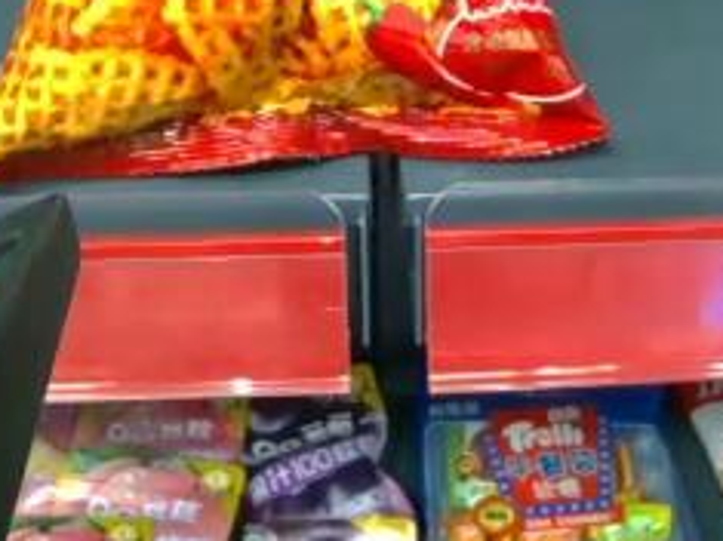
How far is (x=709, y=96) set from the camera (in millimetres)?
274

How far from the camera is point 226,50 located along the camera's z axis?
0.225m

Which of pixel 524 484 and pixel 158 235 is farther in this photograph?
pixel 524 484

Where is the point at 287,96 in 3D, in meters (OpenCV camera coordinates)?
(-0.018, -0.041, 0.241)

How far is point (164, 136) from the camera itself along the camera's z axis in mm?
245

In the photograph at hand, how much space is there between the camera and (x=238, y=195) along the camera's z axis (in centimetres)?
24.6

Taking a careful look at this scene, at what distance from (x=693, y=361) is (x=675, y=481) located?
1.417 feet

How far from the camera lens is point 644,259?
0.787 ft

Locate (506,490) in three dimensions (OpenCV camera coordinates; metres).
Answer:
(0.091, 0.140, 0.637)

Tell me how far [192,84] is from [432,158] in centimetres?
6.2

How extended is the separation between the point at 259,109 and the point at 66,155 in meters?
0.047

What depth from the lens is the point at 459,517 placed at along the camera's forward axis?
62.8cm

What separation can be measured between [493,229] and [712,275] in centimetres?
5.4

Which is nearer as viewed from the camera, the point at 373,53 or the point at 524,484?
the point at 373,53

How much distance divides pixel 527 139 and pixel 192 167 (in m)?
0.082

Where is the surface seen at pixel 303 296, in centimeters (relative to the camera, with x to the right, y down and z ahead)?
(-1.4, 0.6, 24.3)

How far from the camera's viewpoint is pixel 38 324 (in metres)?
0.112

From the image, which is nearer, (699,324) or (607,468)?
(699,324)

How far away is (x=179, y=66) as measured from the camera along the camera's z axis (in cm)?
22.5

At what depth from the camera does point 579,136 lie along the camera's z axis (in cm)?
25.2

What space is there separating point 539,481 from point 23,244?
0.568 meters
